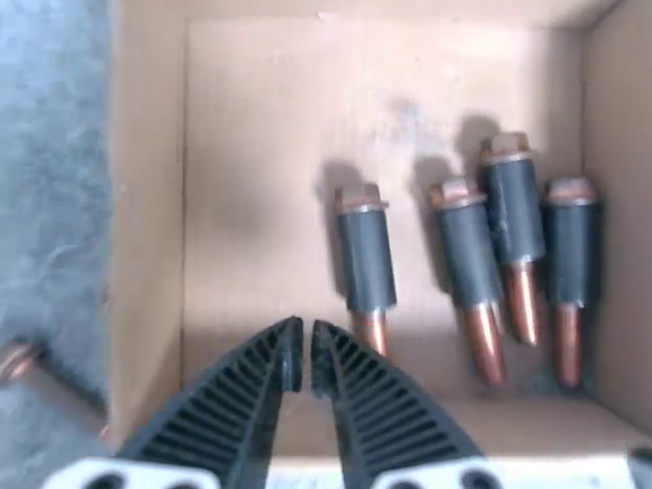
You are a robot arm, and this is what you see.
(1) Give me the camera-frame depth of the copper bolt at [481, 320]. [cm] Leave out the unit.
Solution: 16.4
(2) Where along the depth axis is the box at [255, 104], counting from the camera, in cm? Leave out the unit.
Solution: 17.2
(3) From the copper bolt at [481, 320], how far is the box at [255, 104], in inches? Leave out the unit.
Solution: 4.5
